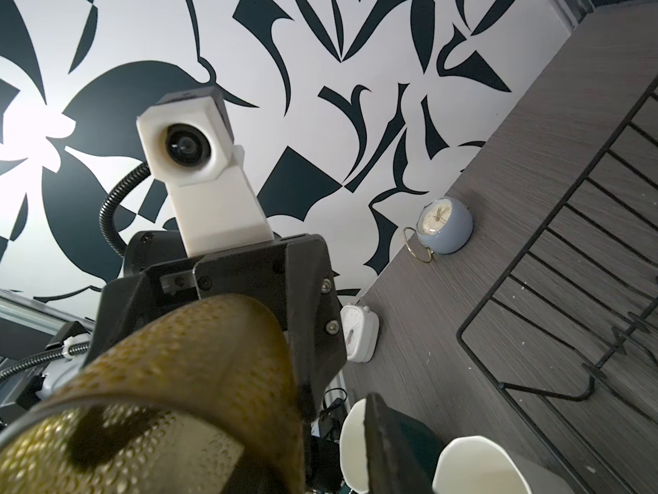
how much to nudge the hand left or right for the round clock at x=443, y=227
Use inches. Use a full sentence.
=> Compared with the fingertips, the round clock at x=443, y=227 sits off to the side by 7.4 inches to the right.
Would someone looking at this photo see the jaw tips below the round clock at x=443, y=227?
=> Yes.
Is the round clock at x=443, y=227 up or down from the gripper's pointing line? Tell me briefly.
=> Move the gripper down.
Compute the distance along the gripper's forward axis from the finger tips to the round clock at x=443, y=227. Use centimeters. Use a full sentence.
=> The remaining forward travel before the fingers are even with the round clock at x=443, y=227 is 36.9 centimeters.
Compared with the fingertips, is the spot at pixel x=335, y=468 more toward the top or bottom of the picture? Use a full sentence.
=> The spot at pixel x=335, y=468 is nearer the bottom of the picture than the fingertips.
